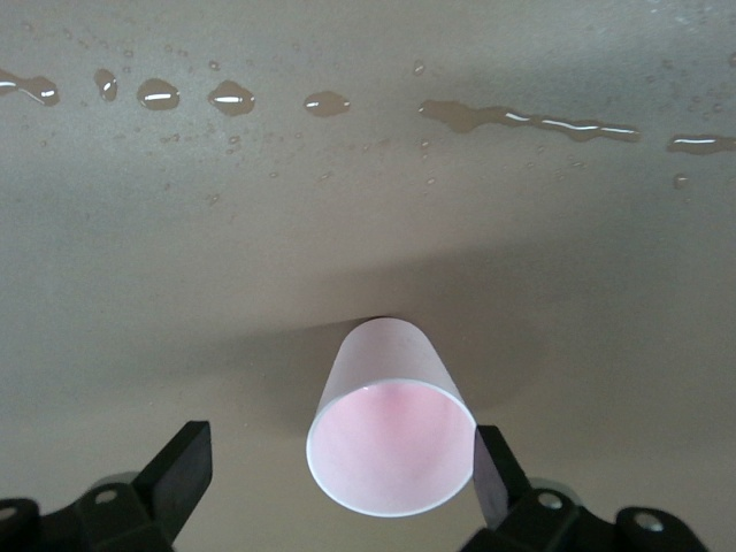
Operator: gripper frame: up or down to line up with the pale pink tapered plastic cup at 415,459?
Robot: It's down in the gripper's frame.
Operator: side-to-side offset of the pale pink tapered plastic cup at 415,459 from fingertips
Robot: My estimate is 3.3 centimeters right.
